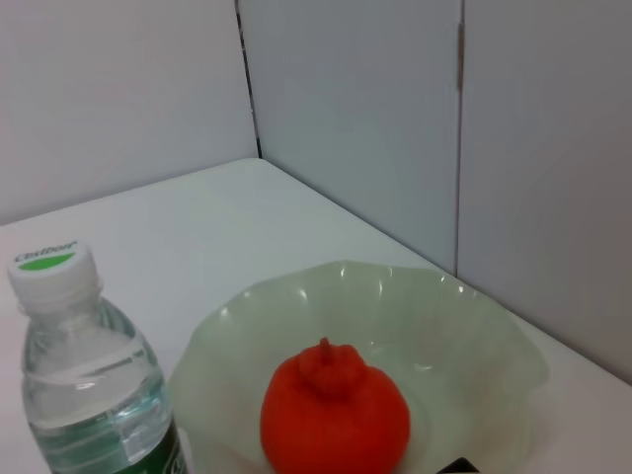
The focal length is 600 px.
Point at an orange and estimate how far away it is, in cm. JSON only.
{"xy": [334, 416], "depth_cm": 32.4}
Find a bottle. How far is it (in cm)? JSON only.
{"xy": [85, 386], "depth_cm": 25.3}
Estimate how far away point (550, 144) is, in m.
0.389
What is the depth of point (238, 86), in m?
0.773
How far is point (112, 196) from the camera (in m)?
0.740
